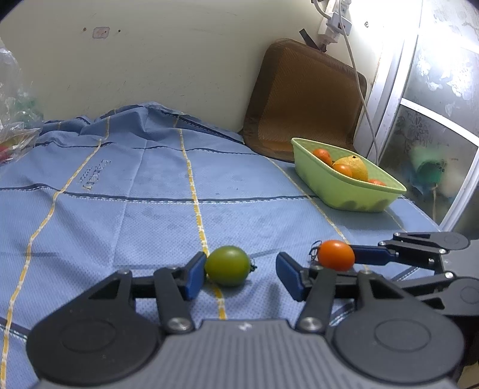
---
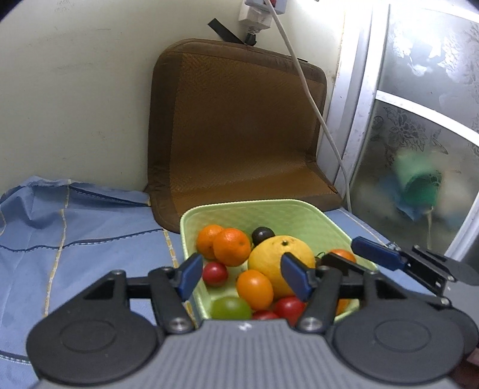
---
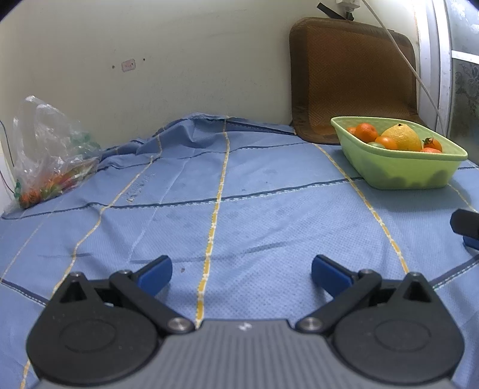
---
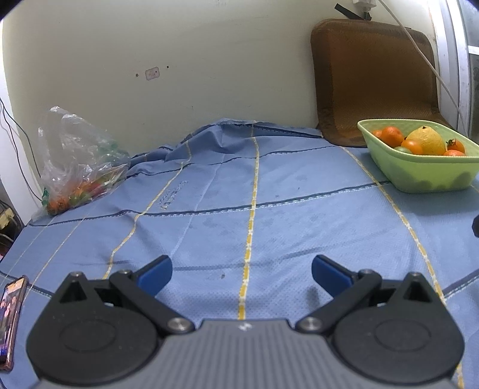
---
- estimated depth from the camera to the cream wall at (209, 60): 41 centimeters.
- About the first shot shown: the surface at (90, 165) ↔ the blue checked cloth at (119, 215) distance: 13 centimeters.
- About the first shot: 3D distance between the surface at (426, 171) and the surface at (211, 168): 62 centimeters.
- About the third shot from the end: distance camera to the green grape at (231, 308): 14 centimeters.
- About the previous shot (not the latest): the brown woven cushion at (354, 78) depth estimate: 41 centimeters.
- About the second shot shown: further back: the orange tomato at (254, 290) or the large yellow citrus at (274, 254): The large yellow citrus.
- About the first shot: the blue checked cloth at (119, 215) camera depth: 19 centimeters.
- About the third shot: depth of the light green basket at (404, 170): 20 centimeters.
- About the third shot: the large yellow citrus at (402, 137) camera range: 23 centimeters.
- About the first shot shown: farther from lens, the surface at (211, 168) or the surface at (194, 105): The surface at (194, 105).
